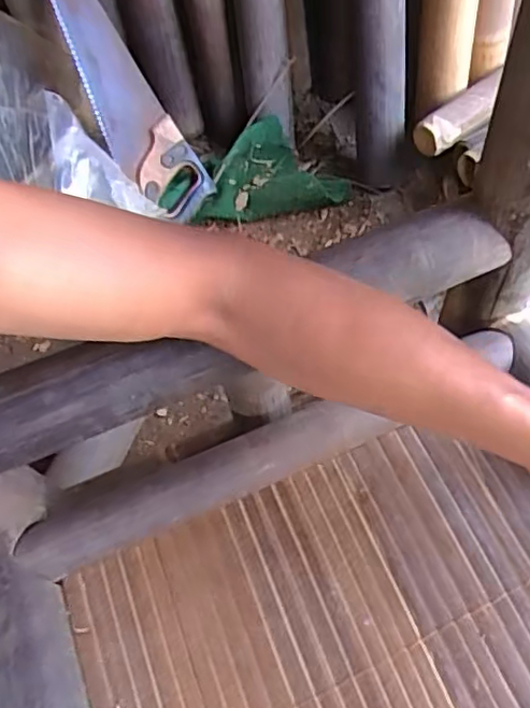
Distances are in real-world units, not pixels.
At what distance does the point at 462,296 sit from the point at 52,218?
34.8 cm

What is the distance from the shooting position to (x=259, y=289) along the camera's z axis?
0.355 meters

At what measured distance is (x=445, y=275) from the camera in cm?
45.6

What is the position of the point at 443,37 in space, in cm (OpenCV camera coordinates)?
(26.3, -46.6, 94.4)

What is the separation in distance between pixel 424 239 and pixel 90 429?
0.838 feet

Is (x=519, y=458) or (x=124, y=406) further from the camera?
(x=124, y=406)

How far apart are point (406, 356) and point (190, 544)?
239 mm

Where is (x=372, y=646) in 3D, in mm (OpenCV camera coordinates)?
(74, 200, 454)

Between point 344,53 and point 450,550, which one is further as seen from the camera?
point 344,53

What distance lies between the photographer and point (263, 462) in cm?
51.0

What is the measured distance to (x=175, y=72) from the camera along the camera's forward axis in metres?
1.033

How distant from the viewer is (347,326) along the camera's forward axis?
1.170 feet

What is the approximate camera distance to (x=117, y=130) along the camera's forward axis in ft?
3.321

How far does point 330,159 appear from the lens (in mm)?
1095

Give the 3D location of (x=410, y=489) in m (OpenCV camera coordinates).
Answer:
(0.112, 0.103, 0.503)

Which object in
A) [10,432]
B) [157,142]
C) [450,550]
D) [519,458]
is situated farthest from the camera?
[157,142]

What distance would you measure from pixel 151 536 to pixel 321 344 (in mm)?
233

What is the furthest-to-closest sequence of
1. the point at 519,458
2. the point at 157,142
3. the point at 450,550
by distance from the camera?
1. the point at 157,142
2. the point at 450,550
3. the point at 519,458

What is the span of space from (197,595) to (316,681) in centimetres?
10.2

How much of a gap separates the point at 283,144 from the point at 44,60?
1.274 ft

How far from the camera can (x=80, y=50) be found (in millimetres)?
972

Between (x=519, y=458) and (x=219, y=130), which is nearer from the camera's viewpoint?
(x=519, y=458)

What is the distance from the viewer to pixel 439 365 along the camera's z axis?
36.8 cm
